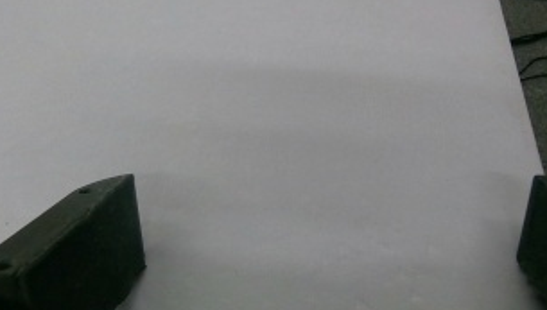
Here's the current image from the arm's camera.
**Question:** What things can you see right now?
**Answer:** Two dark gripper fingers, a pale flat surface, dark cables and grey floor

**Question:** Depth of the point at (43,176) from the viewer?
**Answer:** Estimated at 14.3 cm.

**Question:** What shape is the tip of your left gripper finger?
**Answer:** Wedge-like, with a sloped top

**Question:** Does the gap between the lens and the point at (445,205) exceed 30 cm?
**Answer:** no

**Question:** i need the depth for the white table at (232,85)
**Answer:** 15.9 cm or so.

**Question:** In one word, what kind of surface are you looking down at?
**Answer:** Table

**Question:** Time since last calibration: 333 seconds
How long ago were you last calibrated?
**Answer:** 333 seconds ago

